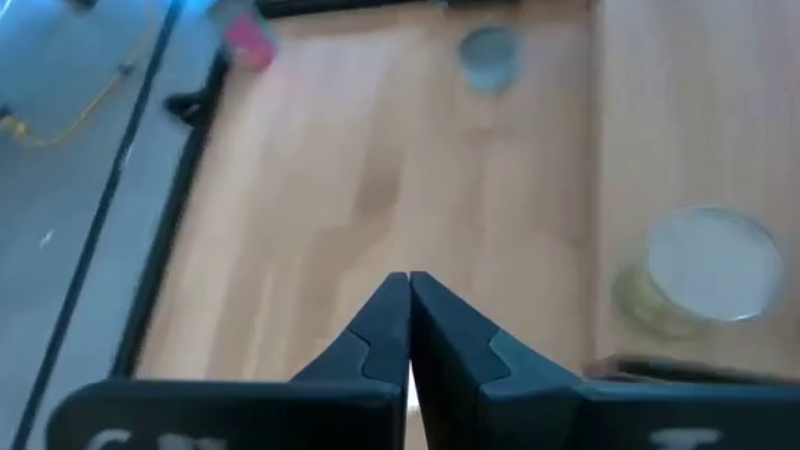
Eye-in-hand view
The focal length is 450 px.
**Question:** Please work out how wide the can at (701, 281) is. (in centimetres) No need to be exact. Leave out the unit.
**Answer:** 7

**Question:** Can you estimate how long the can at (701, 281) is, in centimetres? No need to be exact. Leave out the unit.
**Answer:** 12

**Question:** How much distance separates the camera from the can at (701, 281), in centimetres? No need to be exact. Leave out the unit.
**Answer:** 26

